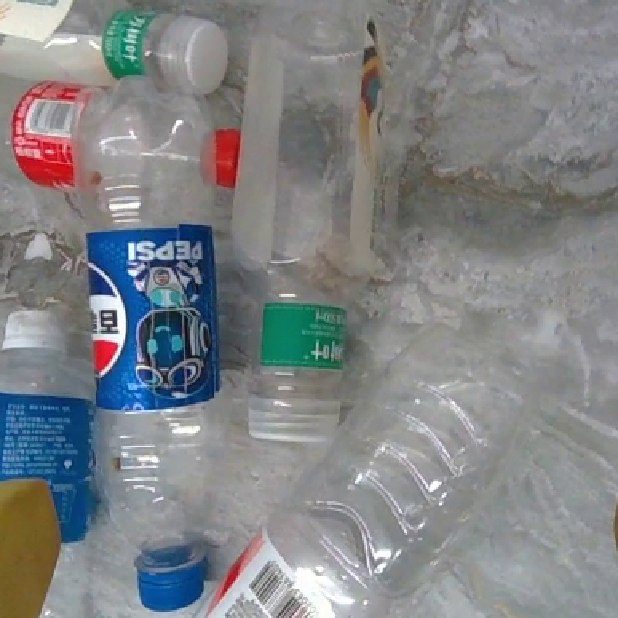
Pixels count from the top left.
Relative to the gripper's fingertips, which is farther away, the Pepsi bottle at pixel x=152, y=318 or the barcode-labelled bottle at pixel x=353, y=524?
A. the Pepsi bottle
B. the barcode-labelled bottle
A
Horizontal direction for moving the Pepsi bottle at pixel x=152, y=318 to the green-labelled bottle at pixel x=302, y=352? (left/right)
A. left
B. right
B
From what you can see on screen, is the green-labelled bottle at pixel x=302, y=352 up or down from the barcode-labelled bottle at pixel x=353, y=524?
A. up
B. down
A
